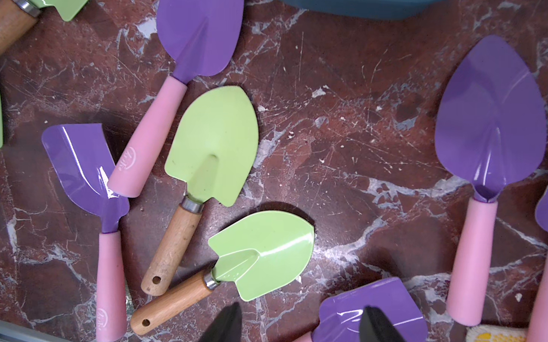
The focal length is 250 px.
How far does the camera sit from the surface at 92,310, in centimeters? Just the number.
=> 30.8
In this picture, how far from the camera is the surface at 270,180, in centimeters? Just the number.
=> 23.4
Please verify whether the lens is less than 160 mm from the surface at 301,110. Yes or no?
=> no
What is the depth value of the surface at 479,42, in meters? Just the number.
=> 0.175
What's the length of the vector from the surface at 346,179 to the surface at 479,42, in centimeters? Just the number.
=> 13.9
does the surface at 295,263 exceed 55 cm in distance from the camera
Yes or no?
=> no
